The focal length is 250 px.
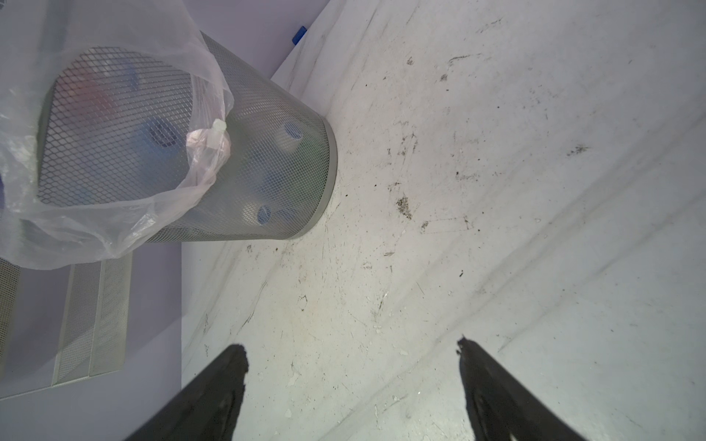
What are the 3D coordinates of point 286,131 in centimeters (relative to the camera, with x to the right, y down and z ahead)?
(-7.7, -9.4, 30.3)

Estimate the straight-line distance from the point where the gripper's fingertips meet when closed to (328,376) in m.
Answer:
0.29

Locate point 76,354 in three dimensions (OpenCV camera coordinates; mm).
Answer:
(-622, 301, 562)

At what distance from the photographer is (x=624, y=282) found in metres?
0.17

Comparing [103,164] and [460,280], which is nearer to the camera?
[103,164]

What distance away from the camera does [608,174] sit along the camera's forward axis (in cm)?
18.4

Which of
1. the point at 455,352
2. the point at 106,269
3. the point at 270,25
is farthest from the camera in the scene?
the point at 106,269

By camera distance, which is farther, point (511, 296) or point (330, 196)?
point (330, 196)

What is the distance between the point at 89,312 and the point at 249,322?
1.490 feet

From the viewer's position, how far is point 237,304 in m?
0.52

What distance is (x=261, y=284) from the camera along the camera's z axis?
465 mm

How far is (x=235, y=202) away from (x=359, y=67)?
254mm

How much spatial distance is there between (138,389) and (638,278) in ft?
3.14

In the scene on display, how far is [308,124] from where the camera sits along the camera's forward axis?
34.2cm

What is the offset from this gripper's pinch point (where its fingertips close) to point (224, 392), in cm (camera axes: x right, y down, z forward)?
(-3.9, 0.4, -1.4)

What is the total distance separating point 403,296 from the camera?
0.28 m

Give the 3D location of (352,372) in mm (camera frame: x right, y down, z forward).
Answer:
(4, 187, 310)

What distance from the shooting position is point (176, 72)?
0.19 m

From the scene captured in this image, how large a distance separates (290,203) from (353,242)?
97mm

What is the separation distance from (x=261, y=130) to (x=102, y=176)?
5.54 inches

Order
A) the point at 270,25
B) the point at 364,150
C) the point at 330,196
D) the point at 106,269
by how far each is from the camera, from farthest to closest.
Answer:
the point at 106,269 > the point at 270,25 > the point at 330,196 > the point at 364,150

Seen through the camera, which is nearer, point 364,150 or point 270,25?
point 364,150

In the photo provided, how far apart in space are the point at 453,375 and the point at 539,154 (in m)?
0.20

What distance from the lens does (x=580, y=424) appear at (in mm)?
177

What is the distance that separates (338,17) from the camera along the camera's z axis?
41.3 centimetres

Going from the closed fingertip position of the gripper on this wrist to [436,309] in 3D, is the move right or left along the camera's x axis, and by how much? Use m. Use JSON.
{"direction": "right", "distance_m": 0.090}

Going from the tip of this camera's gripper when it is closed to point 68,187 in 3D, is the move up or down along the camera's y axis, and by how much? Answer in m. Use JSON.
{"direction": "up", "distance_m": 0.065}
